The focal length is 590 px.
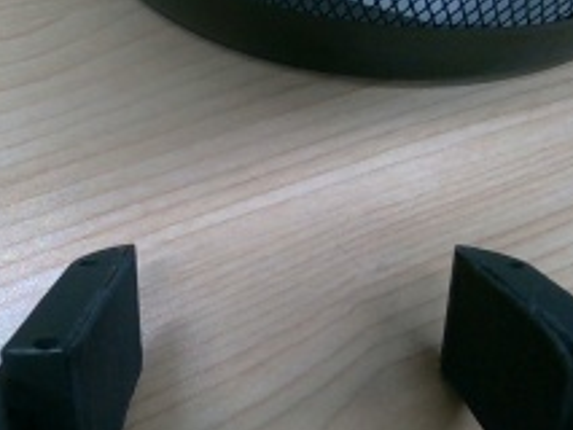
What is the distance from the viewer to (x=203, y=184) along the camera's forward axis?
0.146 m

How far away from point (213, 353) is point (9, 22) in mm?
123

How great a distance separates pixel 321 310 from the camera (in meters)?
0.129

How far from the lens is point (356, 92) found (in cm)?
16.7

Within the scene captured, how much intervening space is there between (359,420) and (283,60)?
0.098 metres

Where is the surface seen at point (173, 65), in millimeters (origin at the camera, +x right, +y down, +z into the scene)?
(-33, -43, 168)

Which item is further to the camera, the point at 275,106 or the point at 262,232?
the point at 275,106

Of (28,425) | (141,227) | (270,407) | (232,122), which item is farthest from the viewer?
(232,122)

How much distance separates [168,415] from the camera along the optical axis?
0.113 meters

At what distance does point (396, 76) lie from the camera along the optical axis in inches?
6.49

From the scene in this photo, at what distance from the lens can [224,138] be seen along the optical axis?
0.155m

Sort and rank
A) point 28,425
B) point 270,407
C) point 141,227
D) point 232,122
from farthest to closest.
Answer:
point 232,122, point 141,227, point 270,407, point 28,425

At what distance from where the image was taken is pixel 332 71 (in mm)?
166

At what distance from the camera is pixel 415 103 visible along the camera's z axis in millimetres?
167

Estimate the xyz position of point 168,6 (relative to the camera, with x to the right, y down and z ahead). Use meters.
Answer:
(-0.034, -0.059, 0.169)

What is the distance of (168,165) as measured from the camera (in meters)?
0.148

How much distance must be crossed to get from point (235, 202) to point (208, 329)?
3.4cm

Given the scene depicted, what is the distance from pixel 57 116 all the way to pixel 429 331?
0.359 feet

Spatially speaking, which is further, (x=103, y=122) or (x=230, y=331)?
(x=103, y=122)

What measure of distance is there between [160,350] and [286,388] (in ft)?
0.091

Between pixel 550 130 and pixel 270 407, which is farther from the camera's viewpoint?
pixel 550 130

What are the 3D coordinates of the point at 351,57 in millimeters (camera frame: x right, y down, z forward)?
(16, -41, 158)

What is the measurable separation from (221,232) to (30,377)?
77mm
